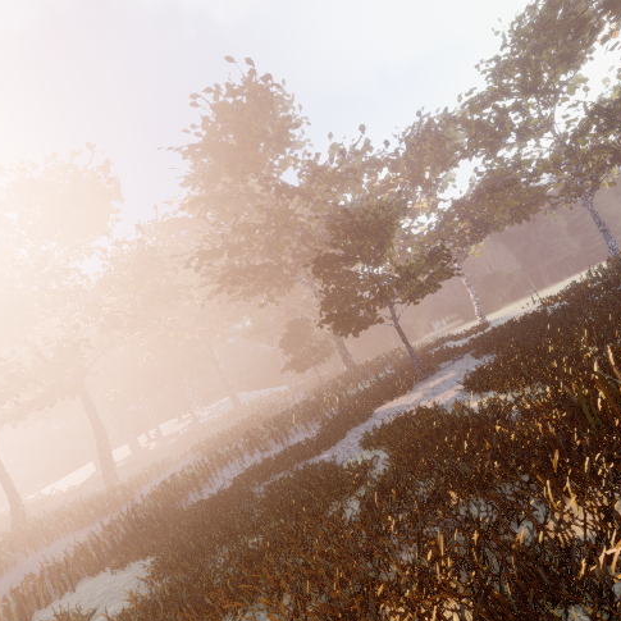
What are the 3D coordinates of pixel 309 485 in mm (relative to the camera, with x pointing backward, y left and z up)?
(-10766, 37, -4575)

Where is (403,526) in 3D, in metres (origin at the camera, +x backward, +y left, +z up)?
(-6.72, -1.52, -3.52)

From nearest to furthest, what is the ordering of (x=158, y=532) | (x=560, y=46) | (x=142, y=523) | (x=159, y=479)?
(x=158, y=532) → (x=142, y=523) → (x=560, y=46) → (x=159, y=479)

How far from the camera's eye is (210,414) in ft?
262

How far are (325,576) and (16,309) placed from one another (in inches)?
1532

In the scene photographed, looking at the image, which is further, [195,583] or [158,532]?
[158,532]

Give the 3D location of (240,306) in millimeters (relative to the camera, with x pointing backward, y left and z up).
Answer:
(-54821, 9441, 565)

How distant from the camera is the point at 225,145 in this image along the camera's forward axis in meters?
31.5

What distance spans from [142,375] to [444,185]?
51.4m

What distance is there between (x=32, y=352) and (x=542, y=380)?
1613 inches

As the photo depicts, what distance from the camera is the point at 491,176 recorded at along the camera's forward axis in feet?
109

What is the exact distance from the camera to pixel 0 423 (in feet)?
126

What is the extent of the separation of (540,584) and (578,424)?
3.76 metres

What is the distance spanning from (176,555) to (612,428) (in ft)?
33.3

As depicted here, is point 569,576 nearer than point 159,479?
Yes

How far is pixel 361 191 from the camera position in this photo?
30.9 meters

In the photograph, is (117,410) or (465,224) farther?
(117,410)

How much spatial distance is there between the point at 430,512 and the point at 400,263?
3745 centimetres

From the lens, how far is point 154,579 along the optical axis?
985 centimetres

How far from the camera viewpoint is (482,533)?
5156mm

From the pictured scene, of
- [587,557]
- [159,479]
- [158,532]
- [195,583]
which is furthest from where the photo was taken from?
[159,479]

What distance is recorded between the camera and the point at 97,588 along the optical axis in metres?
11.9

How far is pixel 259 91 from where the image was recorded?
107 ft
